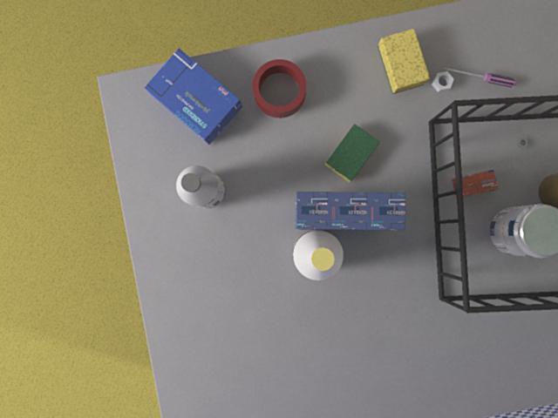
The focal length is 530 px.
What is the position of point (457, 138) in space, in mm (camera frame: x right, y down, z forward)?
(285, -112, 850)

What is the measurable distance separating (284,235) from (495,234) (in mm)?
383

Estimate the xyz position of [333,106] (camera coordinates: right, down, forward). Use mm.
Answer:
(104, -195, 1011)

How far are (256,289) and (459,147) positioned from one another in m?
0.44

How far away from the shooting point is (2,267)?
167.5 cm

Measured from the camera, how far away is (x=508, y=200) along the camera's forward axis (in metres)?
1.00

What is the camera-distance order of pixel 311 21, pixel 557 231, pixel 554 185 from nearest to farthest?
pixel 557 231 < pixel 554 185 < pixel 311 21

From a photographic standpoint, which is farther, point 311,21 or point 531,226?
point 311,21

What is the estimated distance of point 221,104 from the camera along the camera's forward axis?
959 mm

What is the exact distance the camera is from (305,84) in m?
0.97

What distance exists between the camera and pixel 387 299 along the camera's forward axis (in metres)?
0.99

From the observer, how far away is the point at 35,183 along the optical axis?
1.68 m

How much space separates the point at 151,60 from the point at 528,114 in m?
1.16

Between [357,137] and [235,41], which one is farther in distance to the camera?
[235,41]

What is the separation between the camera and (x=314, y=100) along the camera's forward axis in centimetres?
101.3

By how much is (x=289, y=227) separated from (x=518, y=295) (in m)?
0.44

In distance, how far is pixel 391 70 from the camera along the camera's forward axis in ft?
3.19
